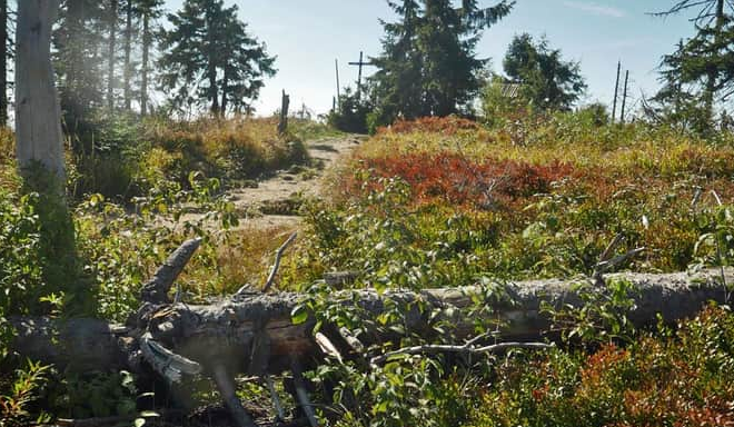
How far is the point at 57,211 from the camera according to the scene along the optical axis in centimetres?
398

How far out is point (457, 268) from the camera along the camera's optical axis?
5.44 m

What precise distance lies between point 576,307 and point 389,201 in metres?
2.72

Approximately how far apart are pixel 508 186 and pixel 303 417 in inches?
234

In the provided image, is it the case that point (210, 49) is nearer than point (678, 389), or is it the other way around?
point (678, 389)

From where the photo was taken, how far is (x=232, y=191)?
1158 cm

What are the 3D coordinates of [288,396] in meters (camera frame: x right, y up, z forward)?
(-0.63, -1.48, 4.37)

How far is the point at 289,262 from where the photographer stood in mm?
6286

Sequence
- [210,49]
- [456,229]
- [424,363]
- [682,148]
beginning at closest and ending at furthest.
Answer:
[424,363] → [456,229] → [682,148] → [210,49]

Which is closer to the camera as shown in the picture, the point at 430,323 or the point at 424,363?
the point at 424,363

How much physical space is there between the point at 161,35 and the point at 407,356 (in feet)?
83.7

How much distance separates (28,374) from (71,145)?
920cm

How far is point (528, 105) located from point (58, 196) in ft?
52.4

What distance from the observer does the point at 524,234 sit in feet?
16.6

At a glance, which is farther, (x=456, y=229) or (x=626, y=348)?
(x=456, y=229)

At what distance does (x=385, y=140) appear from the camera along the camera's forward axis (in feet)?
57.1

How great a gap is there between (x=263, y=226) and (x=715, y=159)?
27.6 feet

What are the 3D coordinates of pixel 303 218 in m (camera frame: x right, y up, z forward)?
(-0.94, -0.07, 7.84)

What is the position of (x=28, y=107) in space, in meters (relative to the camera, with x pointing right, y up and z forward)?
(-2.96, 0.93, 4.61)

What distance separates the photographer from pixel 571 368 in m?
3.43

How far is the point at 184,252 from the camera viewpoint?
426 cm

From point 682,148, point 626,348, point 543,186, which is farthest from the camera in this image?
point 682,148

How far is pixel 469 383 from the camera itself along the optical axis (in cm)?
359
